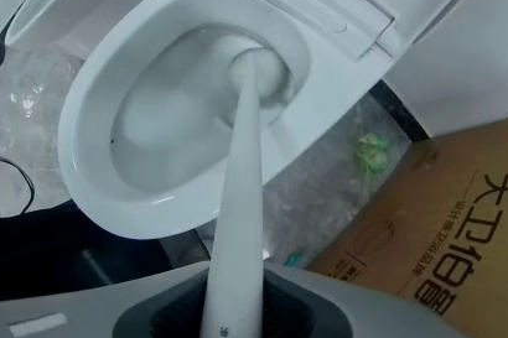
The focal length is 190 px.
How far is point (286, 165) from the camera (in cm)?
20.5
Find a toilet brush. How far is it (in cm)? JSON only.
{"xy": [245, 155], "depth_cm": 11.8}
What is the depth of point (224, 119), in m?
0.50
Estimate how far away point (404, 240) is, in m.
0.33
